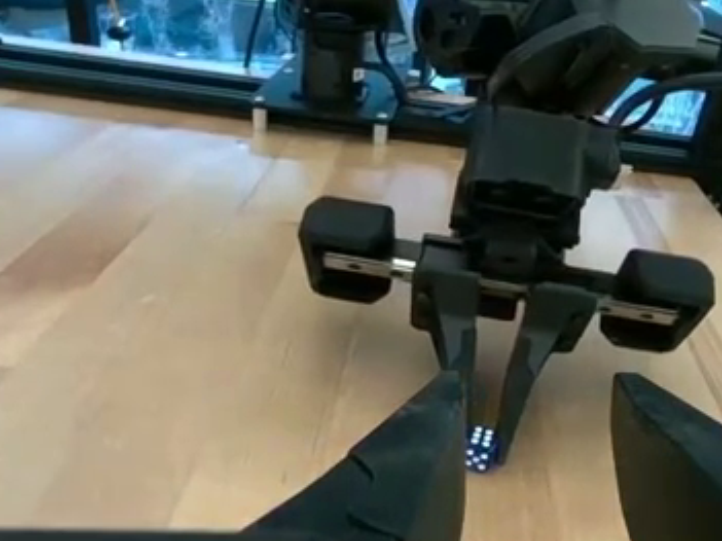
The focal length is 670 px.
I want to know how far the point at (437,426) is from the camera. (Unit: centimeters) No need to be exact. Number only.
8

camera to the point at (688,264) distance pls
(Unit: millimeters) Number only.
303

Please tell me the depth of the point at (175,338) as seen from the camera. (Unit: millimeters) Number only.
349

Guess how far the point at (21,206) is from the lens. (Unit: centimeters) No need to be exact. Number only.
45

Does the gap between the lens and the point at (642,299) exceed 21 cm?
Yes.

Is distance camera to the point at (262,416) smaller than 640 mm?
Yes.

